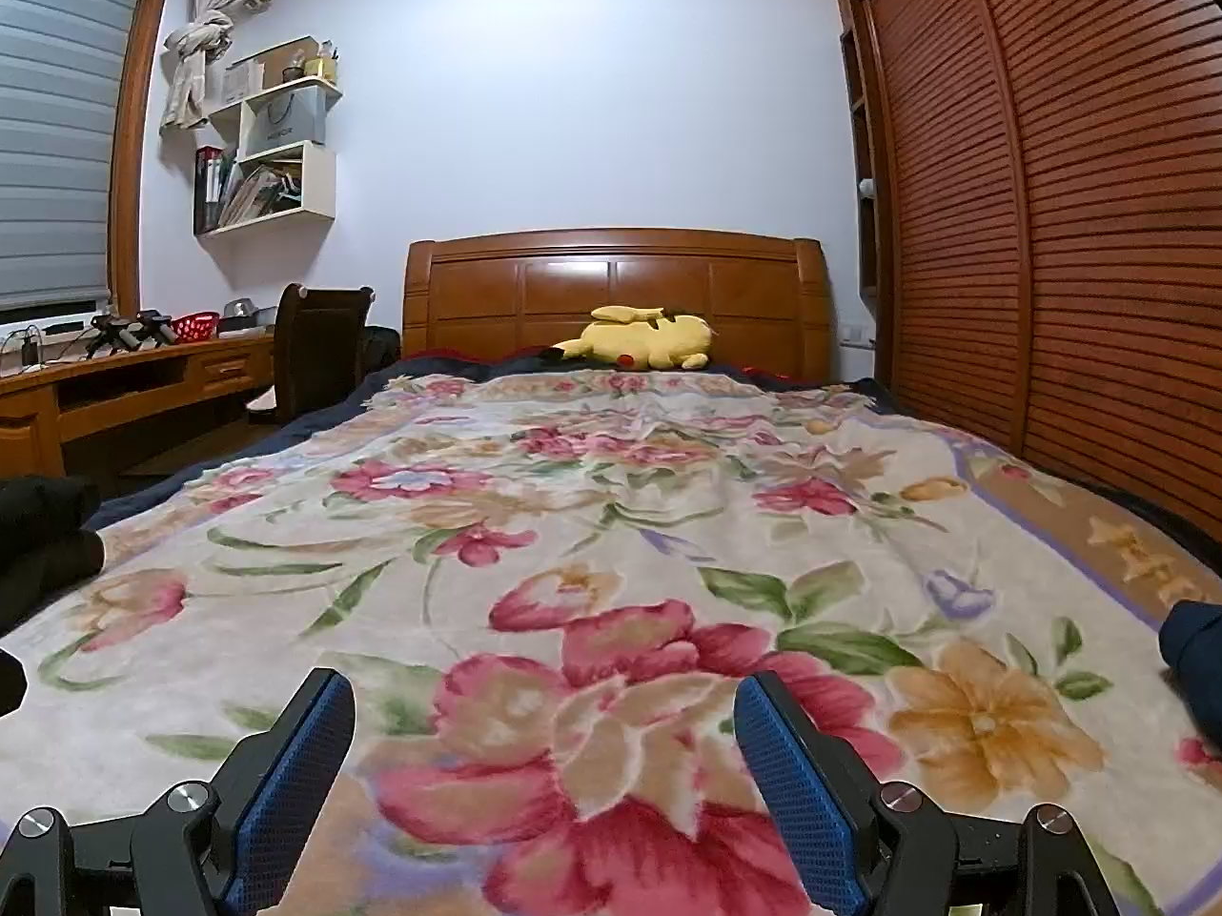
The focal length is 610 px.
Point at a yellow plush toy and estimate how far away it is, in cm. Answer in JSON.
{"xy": [624, 335], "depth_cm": 164.2}
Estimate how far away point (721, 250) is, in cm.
173.9
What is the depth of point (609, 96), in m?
1.718
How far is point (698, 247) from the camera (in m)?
1.746
